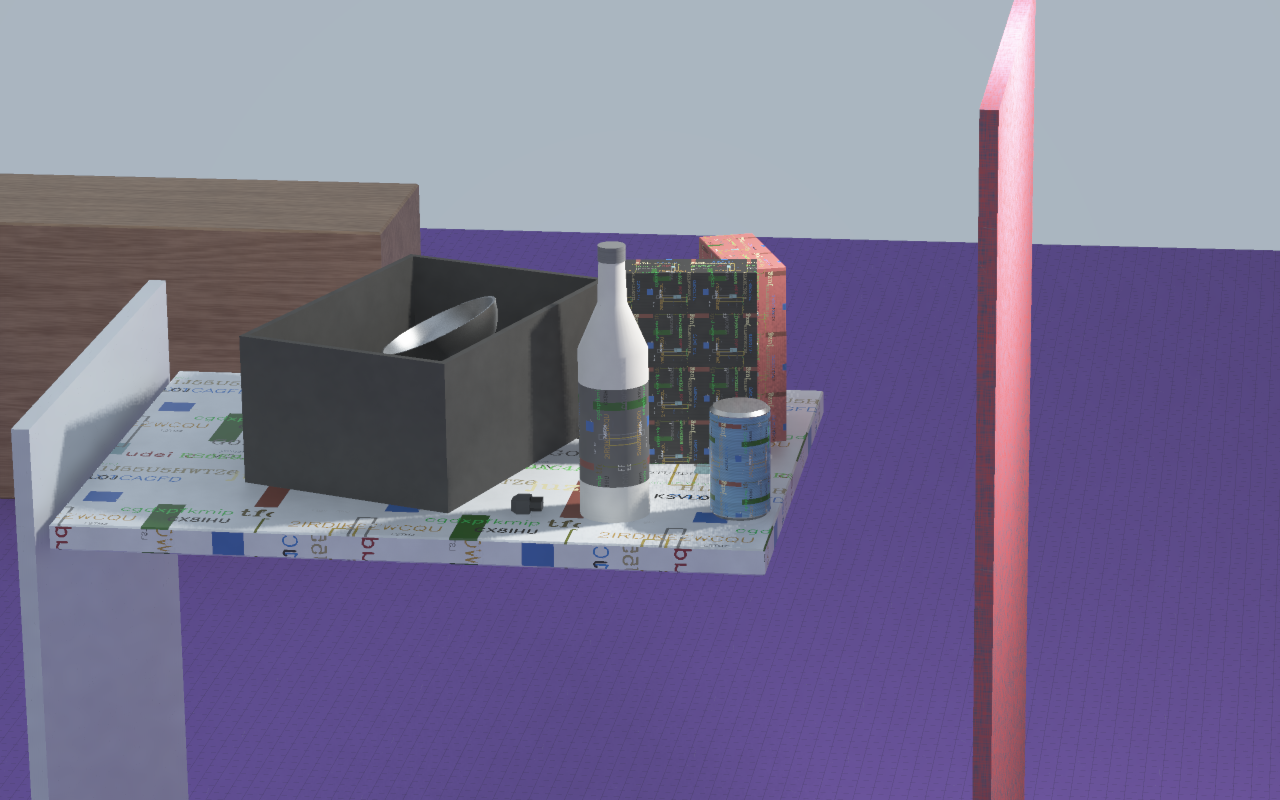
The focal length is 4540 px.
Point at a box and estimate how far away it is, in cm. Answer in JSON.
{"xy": [693, 346], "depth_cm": 506.6}
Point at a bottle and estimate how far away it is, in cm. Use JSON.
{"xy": [613, 402], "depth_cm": 487.1}
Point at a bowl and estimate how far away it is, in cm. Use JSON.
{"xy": [448, 331], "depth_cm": 522.4}
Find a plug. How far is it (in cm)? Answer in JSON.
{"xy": [526, 503], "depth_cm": 493.5}
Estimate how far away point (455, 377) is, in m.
4.925
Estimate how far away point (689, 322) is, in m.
5.058
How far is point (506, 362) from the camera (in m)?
5.026
